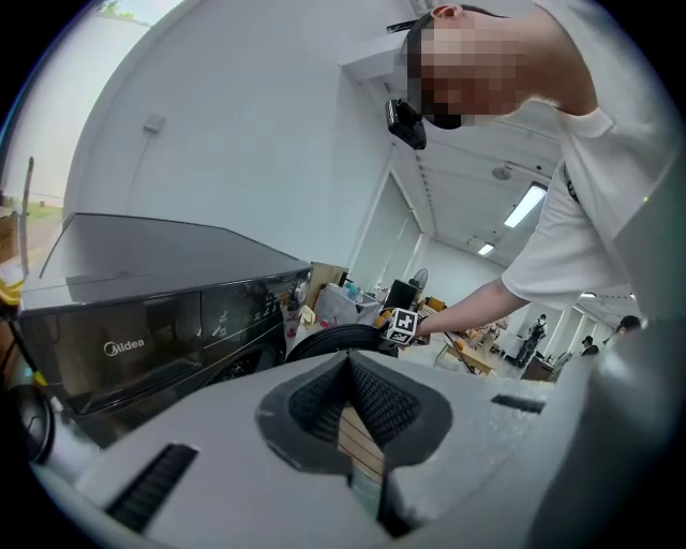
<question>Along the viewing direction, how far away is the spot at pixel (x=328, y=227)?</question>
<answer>1.52 m</answer>
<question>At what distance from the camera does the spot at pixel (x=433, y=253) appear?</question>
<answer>5.23 m</answer>
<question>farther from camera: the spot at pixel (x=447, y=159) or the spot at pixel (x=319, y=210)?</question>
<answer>the spot at pixel (x=447, y=159)</answer>
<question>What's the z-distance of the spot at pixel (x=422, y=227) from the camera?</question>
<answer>4.59 m</answer>
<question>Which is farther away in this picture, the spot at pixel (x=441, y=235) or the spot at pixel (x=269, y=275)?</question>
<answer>the spot at pixel (x=441, y=235)</answer>
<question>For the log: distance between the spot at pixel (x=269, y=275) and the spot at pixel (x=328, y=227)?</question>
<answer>1.29 m</answer>
